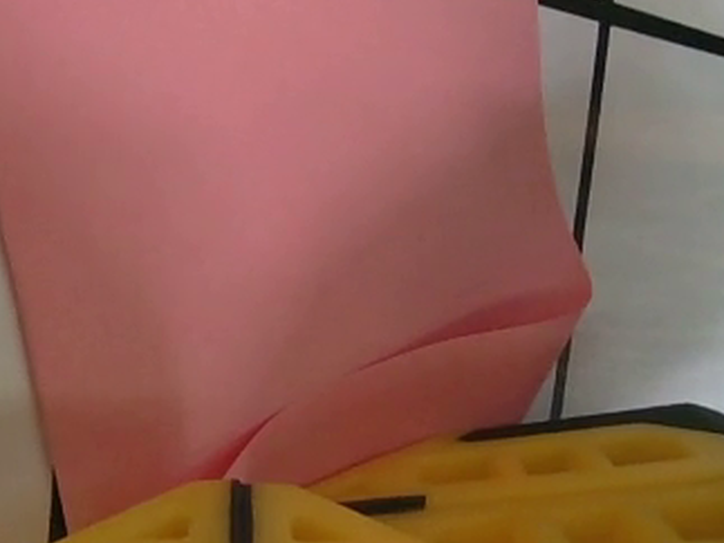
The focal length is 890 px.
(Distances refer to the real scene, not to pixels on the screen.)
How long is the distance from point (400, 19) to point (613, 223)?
0.07m

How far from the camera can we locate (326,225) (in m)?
0.12

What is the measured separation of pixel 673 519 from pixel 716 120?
0.385 ft

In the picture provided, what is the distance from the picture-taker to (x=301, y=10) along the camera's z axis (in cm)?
10.6

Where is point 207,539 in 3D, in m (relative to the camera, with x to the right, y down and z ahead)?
(-0.014, 0.023, 0.078)

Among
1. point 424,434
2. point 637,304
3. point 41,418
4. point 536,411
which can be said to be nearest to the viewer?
point 41,418

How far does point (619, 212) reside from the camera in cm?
17.4

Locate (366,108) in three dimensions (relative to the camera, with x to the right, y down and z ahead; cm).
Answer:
(0.0, -2.2, 11.8)

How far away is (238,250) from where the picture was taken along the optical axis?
4.15 inches

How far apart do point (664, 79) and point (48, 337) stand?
135mm

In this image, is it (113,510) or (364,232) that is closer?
(113,510)

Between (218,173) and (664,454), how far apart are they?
70 millimetres

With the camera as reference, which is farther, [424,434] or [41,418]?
[424,434]

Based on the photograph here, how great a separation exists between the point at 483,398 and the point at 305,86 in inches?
2.35

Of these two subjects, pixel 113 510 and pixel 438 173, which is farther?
pixel 438 173

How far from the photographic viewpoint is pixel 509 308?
146 mm

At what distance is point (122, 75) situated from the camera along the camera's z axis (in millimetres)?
90

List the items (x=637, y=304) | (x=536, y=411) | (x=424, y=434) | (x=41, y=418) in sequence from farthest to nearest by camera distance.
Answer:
(x=637, y=304) → (x=536, y=411) → (x=424, y=434) → (x=41, y=418)

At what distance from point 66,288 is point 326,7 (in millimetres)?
48

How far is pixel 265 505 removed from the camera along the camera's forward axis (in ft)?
0.28

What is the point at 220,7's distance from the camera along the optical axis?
0.10m

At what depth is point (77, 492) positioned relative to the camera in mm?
95

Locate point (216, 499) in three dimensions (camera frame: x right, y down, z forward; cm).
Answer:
(-1.4, 2.2, 8.6)
